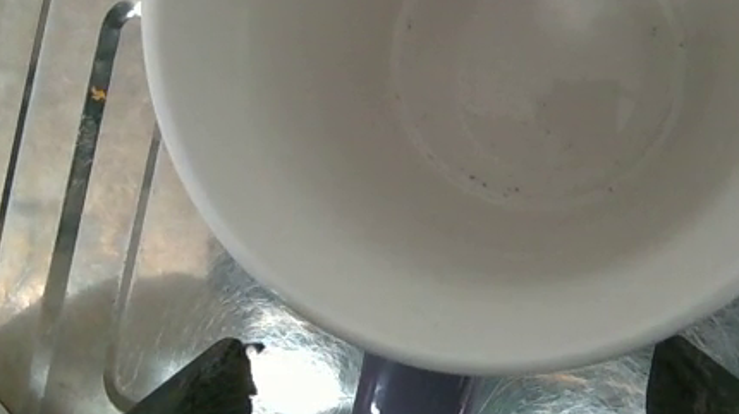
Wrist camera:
Nudging the white cup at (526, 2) so it sits nearer the image's vertical centre line means moving it which way, right or left? left
Should a planner that only sees the left half of the picture be able to grasp the white cup? no
